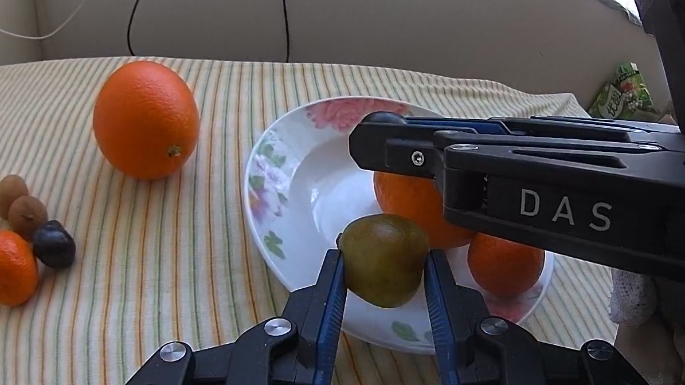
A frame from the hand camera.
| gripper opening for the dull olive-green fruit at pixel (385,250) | 1.1 inches. |
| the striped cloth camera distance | 5.7 inches. |
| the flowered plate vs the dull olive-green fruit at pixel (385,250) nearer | The dull olive-green fruit. |
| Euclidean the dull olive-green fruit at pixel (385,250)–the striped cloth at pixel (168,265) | 4.5 inches. |
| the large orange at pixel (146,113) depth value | 5.7 inches. |
